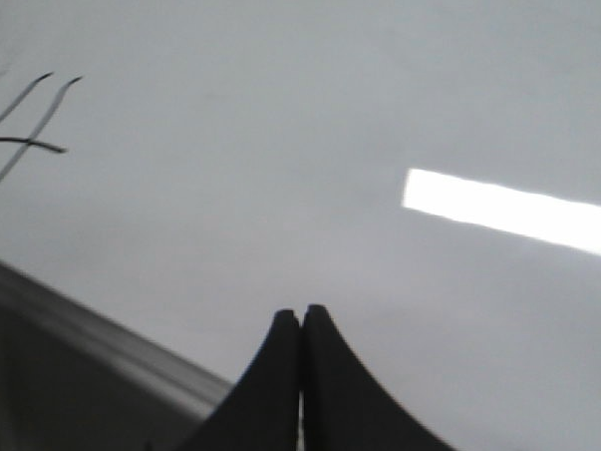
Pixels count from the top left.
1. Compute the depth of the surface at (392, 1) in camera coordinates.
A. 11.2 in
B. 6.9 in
A
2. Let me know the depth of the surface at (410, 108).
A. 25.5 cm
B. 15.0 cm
A
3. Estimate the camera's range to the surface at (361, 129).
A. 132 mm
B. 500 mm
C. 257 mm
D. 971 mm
C
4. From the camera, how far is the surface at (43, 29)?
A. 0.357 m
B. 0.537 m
A
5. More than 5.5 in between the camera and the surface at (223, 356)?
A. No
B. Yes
B
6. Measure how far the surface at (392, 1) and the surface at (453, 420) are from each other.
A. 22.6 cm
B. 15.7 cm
A
